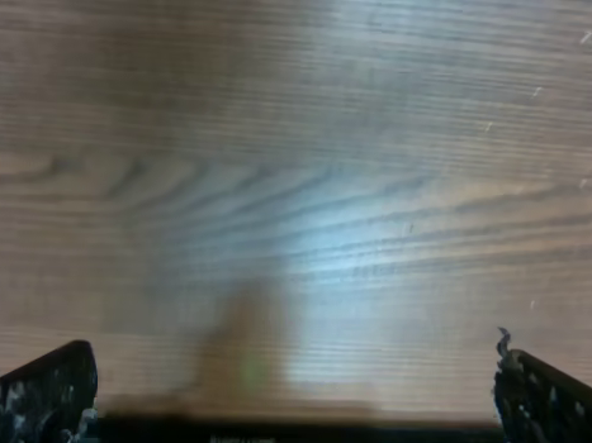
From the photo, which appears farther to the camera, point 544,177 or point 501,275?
point 501,275

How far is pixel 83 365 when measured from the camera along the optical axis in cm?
9.1

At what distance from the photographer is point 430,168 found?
204mm

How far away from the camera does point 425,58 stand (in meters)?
0.177

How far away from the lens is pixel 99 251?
0.752ft

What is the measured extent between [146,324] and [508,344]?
23.5 centimetres

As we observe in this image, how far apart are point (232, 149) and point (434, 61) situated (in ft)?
0.327

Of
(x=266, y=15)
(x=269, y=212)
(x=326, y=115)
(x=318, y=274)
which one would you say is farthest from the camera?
(x=318, y=274)

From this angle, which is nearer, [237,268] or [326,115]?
[326,115]

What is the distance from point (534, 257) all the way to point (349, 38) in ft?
0.529

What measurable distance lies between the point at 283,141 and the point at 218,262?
81 millimetres

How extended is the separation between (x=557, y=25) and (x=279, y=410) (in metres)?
0.288

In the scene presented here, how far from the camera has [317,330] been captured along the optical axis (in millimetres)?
262

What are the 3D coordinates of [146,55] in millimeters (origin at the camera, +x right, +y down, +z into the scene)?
(-64, -71, 177)

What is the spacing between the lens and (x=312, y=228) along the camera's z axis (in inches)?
8.74

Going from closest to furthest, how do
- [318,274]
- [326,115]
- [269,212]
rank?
[326,115]
[269,212]
[318,274]

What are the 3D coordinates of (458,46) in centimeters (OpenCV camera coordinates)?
(7.0, -7.5, 17.5)

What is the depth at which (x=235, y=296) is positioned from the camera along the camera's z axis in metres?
0.246

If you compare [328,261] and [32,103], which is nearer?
[32,103]

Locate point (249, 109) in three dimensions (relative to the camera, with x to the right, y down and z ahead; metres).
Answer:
(-0.021, -0.051, 0.189)

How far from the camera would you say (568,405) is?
2.78 inches

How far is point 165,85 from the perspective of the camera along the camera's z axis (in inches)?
7.21

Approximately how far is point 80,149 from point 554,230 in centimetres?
25.0
